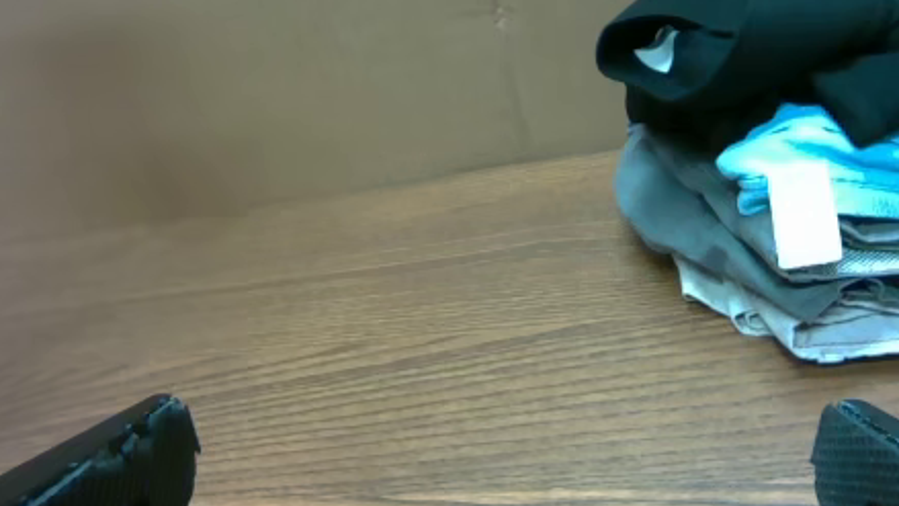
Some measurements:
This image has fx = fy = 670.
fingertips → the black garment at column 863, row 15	30.2 cm
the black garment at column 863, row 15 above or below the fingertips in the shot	above
